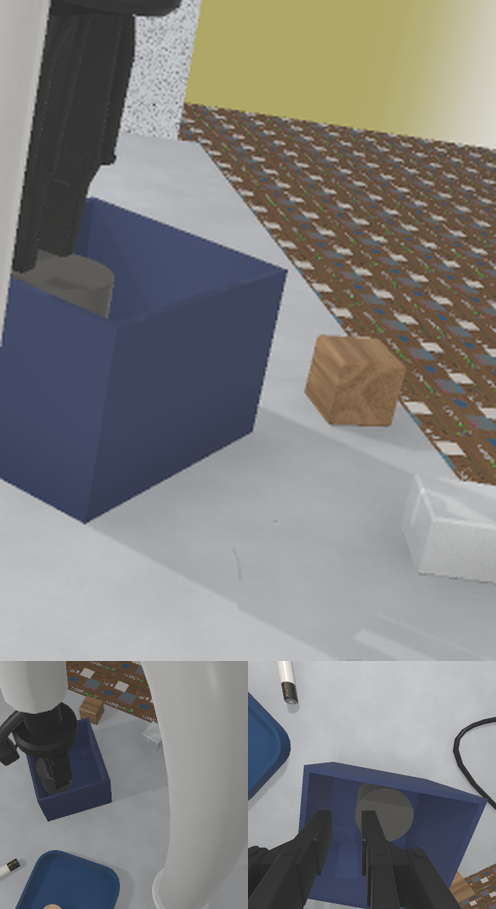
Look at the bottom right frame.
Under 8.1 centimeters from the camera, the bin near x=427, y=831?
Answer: No.
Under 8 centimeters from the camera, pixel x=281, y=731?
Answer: No.
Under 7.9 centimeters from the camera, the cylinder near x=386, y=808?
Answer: No.
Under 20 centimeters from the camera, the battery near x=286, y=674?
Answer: Yes.
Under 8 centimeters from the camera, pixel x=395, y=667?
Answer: No.
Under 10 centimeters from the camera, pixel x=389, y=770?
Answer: No.
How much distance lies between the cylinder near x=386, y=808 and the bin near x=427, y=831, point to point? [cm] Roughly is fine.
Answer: 7 centimeters.
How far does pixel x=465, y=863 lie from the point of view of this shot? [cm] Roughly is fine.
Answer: 21 centimeters.
